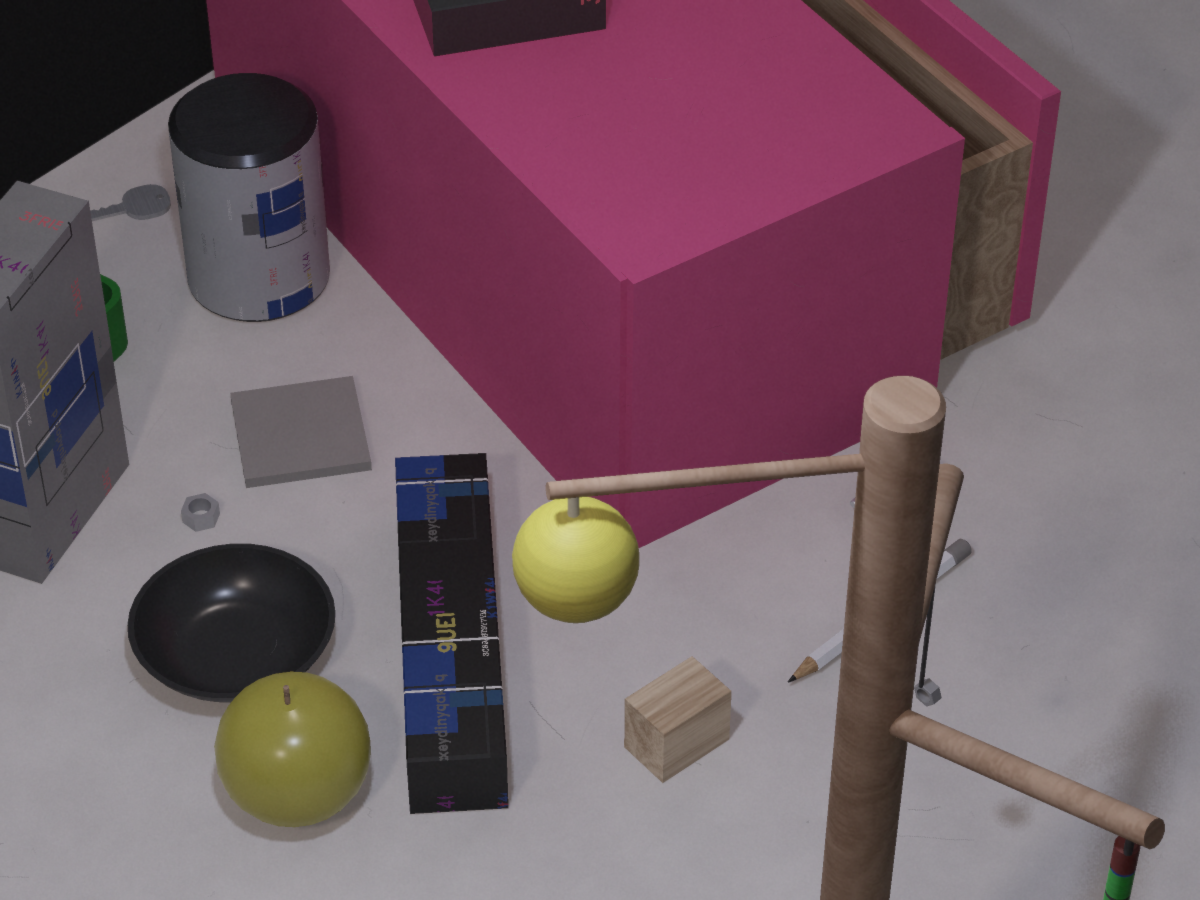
How far off is the block at <677, 719> from whoever took this picture in cm?
=> Approx. 132 centimetres
Looking at this photo, what's the depth of the box at <450, 636> in cm?
=> Approx. 135 centimetres
So how far away from us is the tile at <300, 432> in this picture in cm?
=> Approx. 149 centimetres
Give me the direct distance from the block at <677, 719> to the tile at <300, 432>. Report lengths in cm.
=> Approx. 28 centimetres
In this picture, how far from the camera is the bowl at <230, 619> in cm?
=> Approx. 140 centimetres
